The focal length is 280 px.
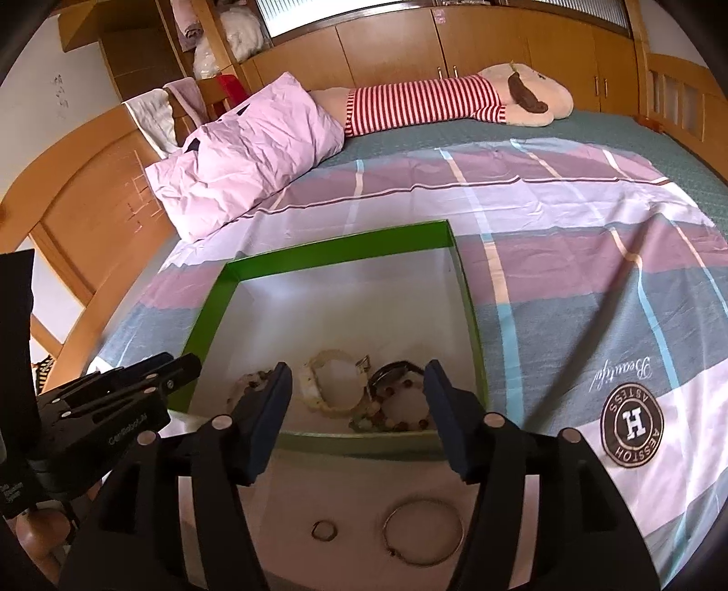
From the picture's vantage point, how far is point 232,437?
2.78 inches

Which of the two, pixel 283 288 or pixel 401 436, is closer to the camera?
pixel 401 436

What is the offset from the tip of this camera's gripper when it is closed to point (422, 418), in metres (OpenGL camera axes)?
(0.050, -0.063, -0.079)

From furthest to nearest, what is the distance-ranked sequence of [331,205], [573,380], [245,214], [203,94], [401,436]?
1. [203,94]
2. [245,214]
3. [331,205]
4. [573,380]
5. [401,436]

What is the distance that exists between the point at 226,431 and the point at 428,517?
0.175 m

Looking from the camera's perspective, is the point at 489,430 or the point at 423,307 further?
the point at 423,307

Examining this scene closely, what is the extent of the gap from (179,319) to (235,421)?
42.6 cm

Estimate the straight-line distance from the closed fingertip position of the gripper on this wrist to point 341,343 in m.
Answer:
0.161

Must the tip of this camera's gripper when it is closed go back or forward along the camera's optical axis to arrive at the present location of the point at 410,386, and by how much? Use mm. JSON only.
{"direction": "forward", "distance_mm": 104}

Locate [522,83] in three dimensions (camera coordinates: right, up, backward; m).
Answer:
(0.509, 0.666, -0.573)

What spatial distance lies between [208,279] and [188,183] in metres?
0.330

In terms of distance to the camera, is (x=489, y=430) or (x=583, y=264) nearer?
(x=489, y=430)

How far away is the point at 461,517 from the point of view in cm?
14.7

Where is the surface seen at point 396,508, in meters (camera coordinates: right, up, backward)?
(0.028, -0.161, -0.167)

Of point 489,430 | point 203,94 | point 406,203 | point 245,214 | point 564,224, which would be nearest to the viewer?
point 489,430

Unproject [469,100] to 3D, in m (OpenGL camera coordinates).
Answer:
(0.355, 0.631, -0.690)

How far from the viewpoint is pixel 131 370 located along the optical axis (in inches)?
5.74

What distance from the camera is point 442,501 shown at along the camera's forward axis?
16.1 centimetres

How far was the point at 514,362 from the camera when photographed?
220mm

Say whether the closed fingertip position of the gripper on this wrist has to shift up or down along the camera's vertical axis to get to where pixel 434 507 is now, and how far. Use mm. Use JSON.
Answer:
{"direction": "down", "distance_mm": 121}

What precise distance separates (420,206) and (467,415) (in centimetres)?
40.5

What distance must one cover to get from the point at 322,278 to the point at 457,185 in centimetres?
30.3

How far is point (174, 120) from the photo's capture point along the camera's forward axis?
1.981 feet

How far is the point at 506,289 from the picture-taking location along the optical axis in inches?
10.85

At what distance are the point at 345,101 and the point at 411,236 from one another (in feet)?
2.566

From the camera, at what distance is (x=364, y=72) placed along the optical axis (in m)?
0.863

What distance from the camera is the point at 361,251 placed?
303 mm
